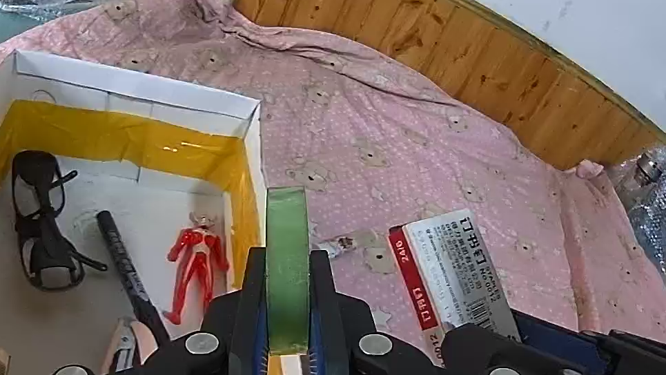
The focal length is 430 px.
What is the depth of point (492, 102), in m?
0.780
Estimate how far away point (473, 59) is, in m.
0.733
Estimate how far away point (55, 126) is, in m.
0.343
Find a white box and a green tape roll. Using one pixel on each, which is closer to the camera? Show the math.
White box: pixel (142, 91), depth ~ 33.7 cm
Green tape roll: pixel (287, 264), depth ~ 9.8 cm
Depths: 9.8 < 33.7
Closer: green tape roll
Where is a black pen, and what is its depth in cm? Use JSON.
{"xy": [125, 264], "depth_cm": 31.4}
